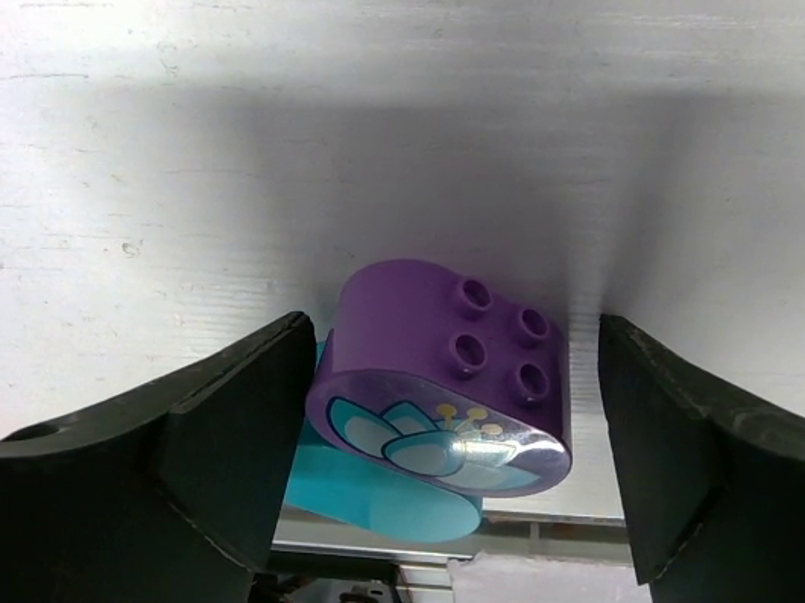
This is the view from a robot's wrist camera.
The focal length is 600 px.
How far is the cyan brick located at (365, 491) displaced sideways from the gripper fingers?
A) 0.02 m right B) 0.02 m left
B) 0.02 m left

How far are you from the purple brick located at (441, 377)? Measure from the fingertips.
A) 0.02 m B) 0.03 m
B) 0.03 m

